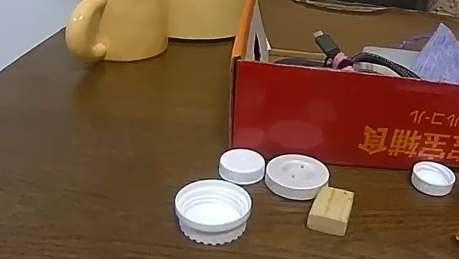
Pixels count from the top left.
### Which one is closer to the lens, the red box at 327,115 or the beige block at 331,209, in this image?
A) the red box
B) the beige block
B

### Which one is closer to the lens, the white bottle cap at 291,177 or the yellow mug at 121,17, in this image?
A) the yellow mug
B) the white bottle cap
B

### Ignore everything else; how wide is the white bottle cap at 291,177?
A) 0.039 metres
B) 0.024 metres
A

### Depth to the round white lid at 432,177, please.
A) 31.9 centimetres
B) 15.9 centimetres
A

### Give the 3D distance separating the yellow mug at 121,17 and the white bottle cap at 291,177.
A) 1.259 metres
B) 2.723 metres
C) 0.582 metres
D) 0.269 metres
D

